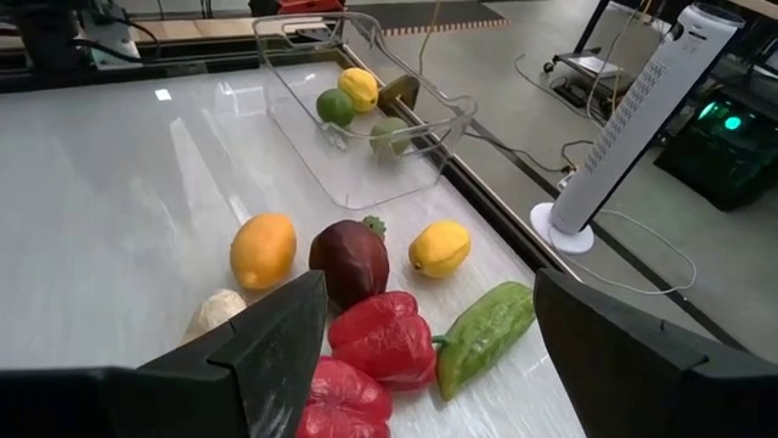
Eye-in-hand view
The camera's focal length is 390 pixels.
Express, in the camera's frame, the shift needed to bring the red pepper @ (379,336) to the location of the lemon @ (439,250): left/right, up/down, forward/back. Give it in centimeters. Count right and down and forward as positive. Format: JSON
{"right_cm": 5.3, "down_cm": -5.6, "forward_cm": 8.9}
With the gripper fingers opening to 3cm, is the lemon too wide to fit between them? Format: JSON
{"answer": true}
